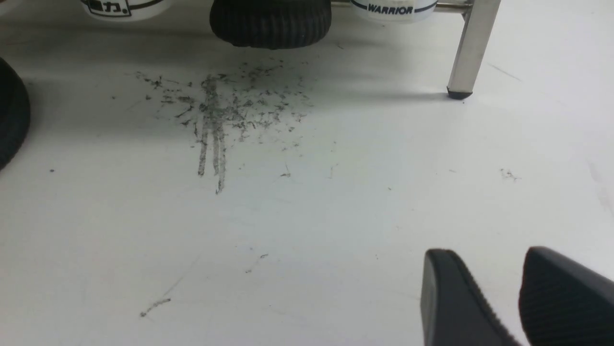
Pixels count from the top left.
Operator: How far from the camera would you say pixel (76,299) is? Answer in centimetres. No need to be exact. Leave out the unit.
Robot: 24
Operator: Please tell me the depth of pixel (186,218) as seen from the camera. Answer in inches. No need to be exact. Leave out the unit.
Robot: 11
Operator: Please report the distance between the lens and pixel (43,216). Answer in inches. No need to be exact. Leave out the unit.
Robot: 11
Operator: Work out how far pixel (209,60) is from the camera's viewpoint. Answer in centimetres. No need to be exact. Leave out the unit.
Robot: 43
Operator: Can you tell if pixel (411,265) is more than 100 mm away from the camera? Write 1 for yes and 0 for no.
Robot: 1
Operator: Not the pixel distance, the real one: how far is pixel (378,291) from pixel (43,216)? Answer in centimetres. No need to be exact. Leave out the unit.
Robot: 22
